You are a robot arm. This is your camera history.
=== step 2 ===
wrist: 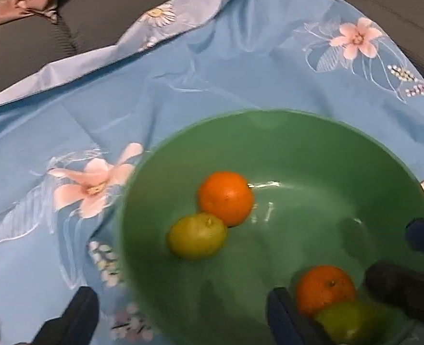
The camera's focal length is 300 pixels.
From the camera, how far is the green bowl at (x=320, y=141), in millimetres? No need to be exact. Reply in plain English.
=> Estimated at 241 mm.
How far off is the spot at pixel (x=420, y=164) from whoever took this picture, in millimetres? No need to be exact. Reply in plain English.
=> 320 mm or so.
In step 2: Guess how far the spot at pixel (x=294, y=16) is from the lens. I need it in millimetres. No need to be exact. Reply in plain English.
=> I'd say 579 mm.
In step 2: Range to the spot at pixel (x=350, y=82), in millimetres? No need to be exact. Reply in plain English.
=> 478 mm, roughly.
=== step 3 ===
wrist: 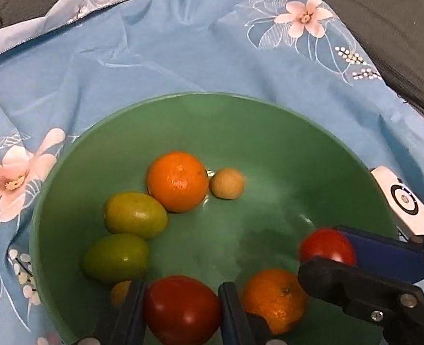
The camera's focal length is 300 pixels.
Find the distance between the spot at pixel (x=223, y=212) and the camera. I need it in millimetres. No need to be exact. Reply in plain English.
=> The depth is 234 mm.
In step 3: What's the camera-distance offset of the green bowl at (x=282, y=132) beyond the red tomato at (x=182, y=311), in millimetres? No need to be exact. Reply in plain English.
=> 128 mm more distance.
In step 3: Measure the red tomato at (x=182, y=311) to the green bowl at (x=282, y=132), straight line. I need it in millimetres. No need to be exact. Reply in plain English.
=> roughly 163 mm
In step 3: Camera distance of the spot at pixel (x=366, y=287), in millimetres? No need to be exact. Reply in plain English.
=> 93 mm.
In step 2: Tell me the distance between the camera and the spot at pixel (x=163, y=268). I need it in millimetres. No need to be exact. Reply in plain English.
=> 198 mm from the camera.
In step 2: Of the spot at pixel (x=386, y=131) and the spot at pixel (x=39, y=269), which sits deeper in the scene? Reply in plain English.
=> The spot at pixel (x=386, y=131) is further away.
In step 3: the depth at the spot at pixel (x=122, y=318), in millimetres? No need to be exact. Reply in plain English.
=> I'd estimate 83 mm.
